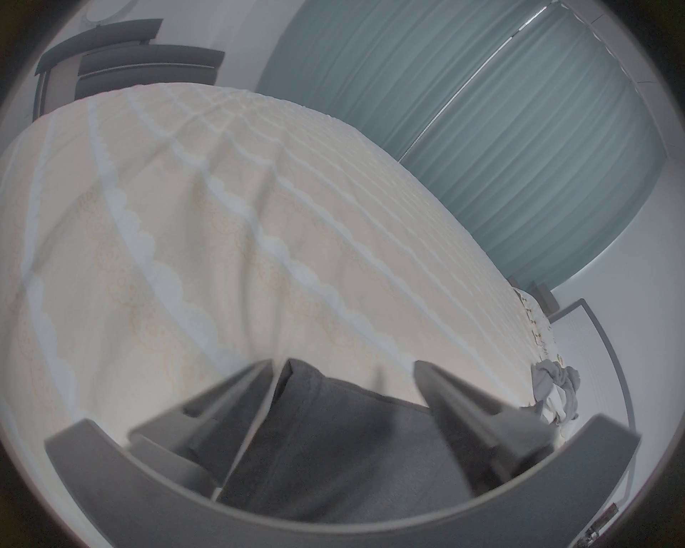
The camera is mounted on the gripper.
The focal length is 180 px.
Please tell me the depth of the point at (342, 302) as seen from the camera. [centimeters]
roughly 13.8 cm

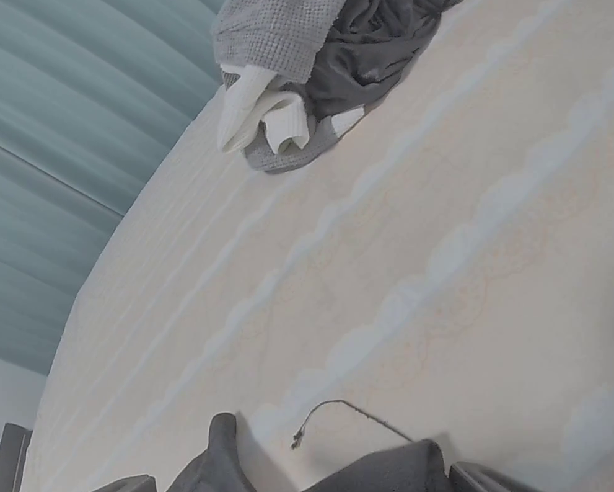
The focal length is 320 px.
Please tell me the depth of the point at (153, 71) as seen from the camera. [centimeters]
roughly 120.1 cm

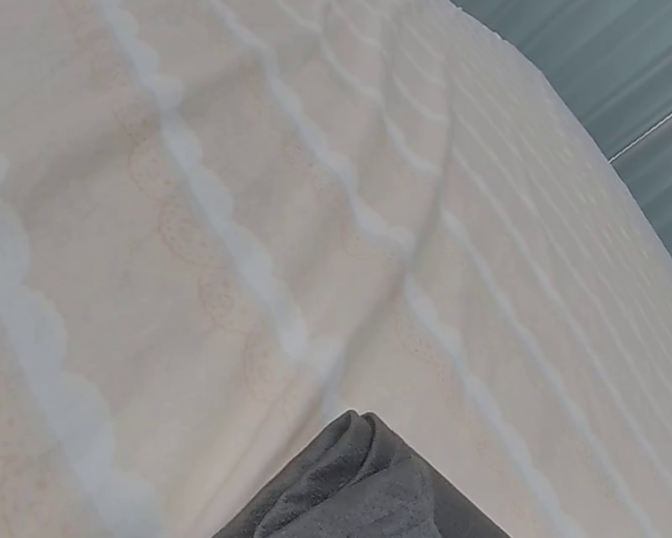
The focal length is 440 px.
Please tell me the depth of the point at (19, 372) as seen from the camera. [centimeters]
roughly 10.1 cm

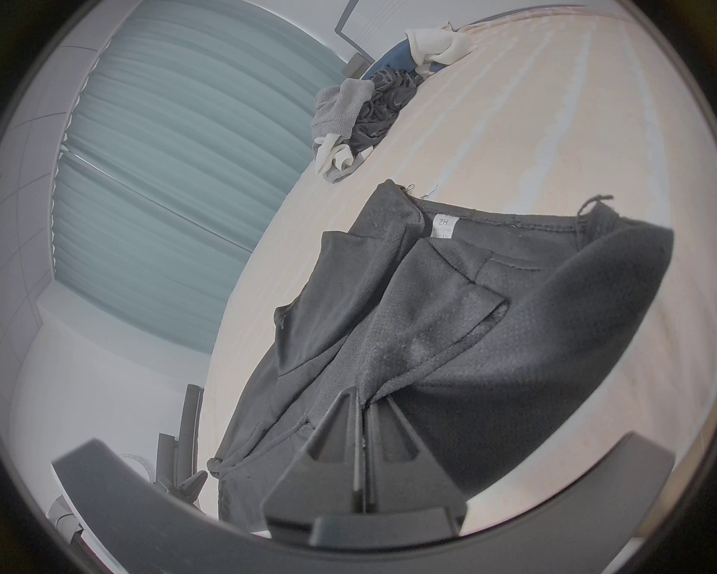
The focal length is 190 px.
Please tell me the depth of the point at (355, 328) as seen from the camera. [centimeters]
roughly 13.8 cm

